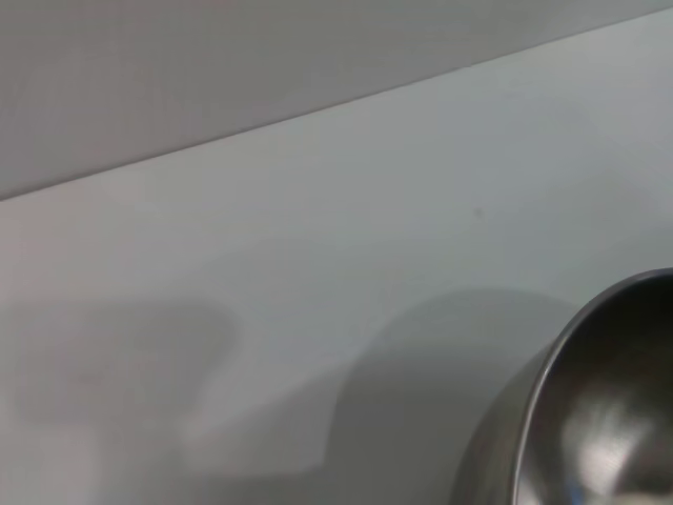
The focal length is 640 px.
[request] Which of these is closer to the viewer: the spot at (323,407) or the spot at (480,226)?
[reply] The spot at (323,407).
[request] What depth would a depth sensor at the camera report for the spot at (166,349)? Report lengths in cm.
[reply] 30.1 cm.
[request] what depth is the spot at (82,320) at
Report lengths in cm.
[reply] 30.1 cm.
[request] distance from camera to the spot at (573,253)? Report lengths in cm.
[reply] 37.6 cm.
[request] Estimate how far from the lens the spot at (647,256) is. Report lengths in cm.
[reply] 38.7 cm.
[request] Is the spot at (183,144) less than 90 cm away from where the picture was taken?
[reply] Yes.
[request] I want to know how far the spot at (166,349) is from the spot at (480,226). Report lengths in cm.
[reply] 18.9 cm.
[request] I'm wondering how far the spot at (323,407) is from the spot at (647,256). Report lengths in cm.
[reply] 22.3 cm.
